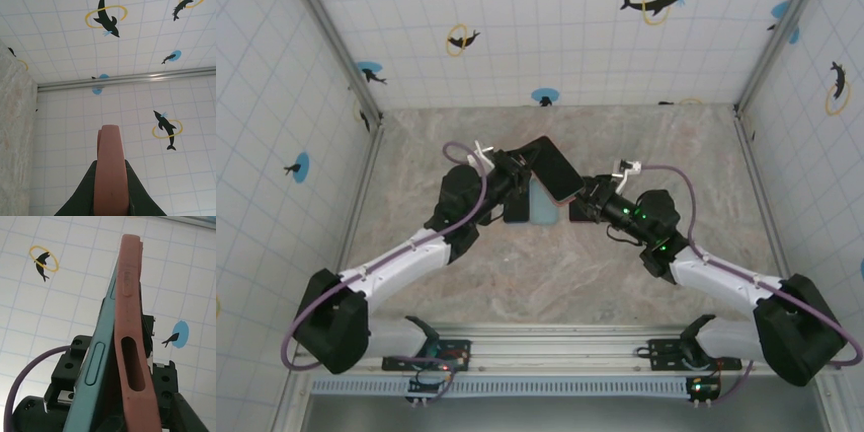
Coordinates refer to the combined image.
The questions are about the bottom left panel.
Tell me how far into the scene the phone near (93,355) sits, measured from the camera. 10.3 centimetres
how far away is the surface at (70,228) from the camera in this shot 80.8 centimetres
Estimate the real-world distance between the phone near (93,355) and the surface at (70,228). 78.5 centimetres
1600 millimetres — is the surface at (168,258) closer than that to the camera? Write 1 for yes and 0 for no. 1
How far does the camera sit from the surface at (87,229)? 80.0 centimetres
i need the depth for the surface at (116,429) 6.7 centimetres
